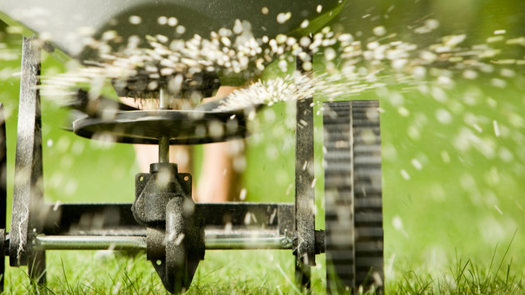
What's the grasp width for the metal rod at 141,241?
1.4 cm
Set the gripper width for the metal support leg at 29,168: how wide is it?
3.0 cm
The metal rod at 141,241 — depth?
116.1 cm
